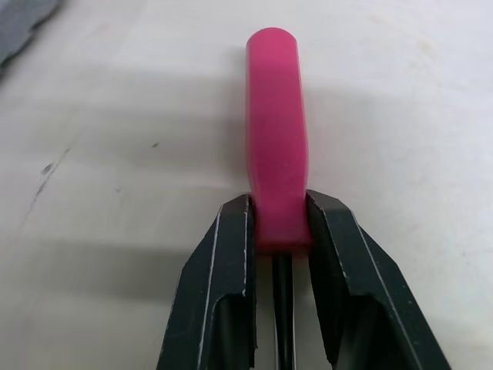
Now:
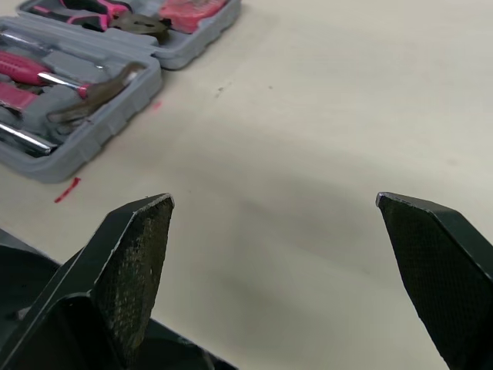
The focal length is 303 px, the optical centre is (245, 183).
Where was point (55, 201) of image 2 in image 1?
out of view
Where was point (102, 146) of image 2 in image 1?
out of view
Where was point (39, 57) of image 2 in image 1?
out of view
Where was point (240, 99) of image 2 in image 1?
[93, 172]
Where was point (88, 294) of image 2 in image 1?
on the gripper
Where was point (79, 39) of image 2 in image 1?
out of view
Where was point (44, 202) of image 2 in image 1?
out of view
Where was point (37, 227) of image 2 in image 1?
out of view
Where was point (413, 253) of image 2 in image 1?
on the gripper
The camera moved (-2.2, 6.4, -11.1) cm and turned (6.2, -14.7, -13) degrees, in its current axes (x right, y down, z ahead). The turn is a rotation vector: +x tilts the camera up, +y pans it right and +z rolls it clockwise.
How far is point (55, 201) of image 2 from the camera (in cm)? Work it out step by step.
Match in image 1: out of view, so can't triangulate
Depth by eye ≈ 18.4 cm
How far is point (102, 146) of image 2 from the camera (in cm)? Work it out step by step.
Match in image 1: out of view, so can't triangulate
Depth by eye ≈ 20.7 cm
